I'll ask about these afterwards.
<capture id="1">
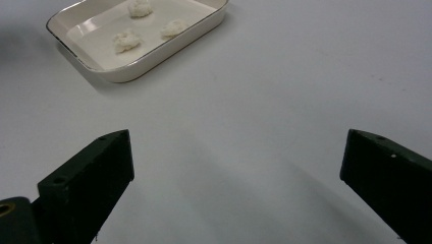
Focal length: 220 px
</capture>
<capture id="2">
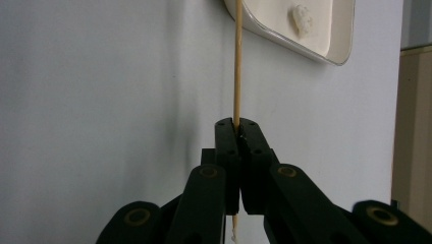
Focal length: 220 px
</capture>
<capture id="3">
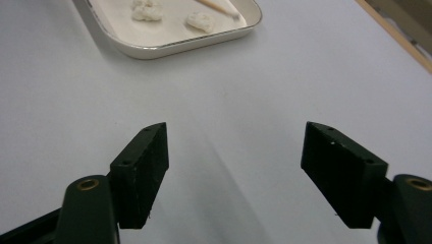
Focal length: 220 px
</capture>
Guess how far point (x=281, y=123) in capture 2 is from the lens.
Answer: Depth: 173 millimetres.
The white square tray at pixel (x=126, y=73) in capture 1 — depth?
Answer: About 171 millimetres.
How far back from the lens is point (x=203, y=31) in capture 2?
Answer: 126 millimetres or so.
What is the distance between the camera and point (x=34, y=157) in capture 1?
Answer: Point (x=34, y=157) in capture 1 sits about 147 millimetres away.
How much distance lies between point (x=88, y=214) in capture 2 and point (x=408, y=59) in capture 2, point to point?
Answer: Approximately 1621 millimetres.
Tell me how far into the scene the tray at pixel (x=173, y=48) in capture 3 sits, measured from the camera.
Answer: Maybe 165 millimetres.
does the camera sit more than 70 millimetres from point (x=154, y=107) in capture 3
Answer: Yes.
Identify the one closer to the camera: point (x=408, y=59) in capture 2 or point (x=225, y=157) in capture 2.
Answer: Point (x=225, y=157) in capture 2 is in front.
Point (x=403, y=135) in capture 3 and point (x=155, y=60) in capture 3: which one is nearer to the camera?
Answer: It looks like point (x=155, y=60) in capture 3 is nearer.
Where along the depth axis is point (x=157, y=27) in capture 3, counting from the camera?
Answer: Looks like 187 millimetres.
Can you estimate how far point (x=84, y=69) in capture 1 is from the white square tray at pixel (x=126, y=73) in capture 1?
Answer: They're about 60 millimetres apart.
